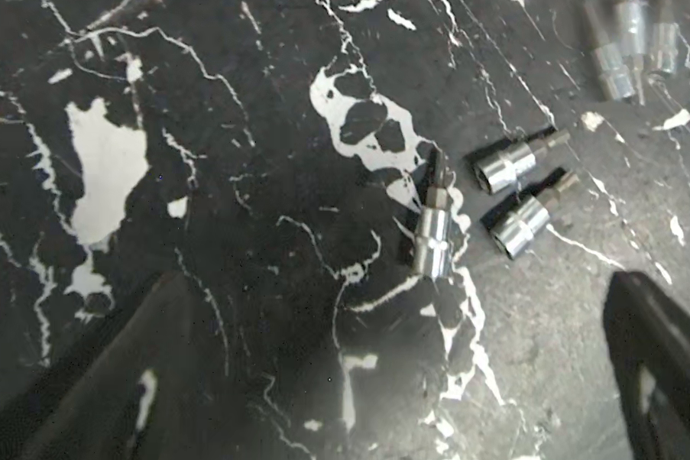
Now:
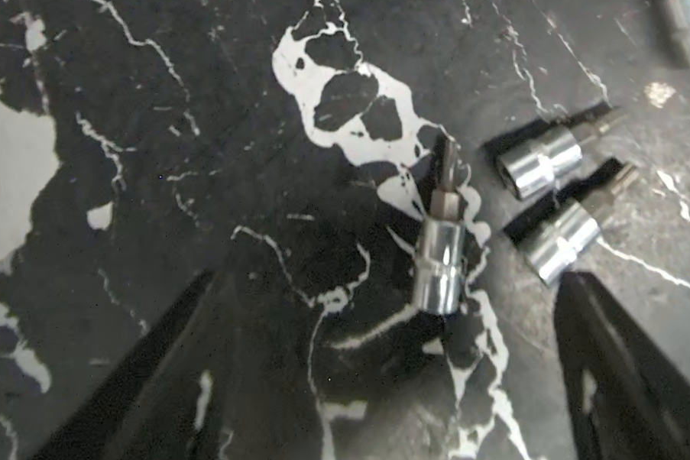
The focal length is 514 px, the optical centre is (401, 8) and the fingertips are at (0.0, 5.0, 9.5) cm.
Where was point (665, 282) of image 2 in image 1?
[601, 262]
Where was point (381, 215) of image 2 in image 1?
[389, 208]
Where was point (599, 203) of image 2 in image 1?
[549, 198]
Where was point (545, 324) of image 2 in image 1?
[512, 294]
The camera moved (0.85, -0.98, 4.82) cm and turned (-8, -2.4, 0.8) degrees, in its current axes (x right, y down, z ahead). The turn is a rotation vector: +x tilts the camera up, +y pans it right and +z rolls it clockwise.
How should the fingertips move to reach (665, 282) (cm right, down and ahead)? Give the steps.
Same point in image 1: (601, 262)
Lens distortion: small
Without the rotation = (601, 262) rotated by (8, 2.4, -0.8) degrees = (617, 179)
Parallax in y = 179 − 282 = -103 px
Pixels from centre = 179 − 8 = 171 px
Depth = (focal length × move down − pixels from centre × move ahead) / parallax = (514 × (-0.98) − 171 × 4.82) / (-103) = (-503.72 − 824.22) / (-103) = -1327.94 / (-103) = 12.9 cm
Right of the camera ≈ 6.7 cm
Down from the camera ≈ 6.5 cm
From the fingertips = (right, down, depth) − fingertips = (6.7, 6.5, 12.9) − (0.0, 5.0, 9.5) = (6.7, 1.5, 3.4) cm
Between the fingers? no
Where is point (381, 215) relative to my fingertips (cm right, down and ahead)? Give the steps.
Same point in image 1: (389, 208)
Lens distortion: small
Without the rotation = (389, 208) rotated by (8, 2.4, -0.8) degrees = (413, 129)
Parallax in y = 129 − 215 = -86 px
Pixels from centre = 129 − 8 = 121 px
Depth = (focal length × move down − pixels from centre × move ahead) / parallax = (514 × (-0.98) − 121 × 4.82) / (-86) = (-503.72 − 583.22) / (-86) = -1086.94 / (-86) = 12.6 cm
Right of the camera ≈ -0.5 cm
Down from the camera ≈ 4.8 cm
From the fingertips = (right, down, depth) − fingertips = (-0.5, 4.8, 12.6) − (0.0, 5.0, 9.5) = (-0.5, -0.2, 3.1) cm
Between the fingers? no
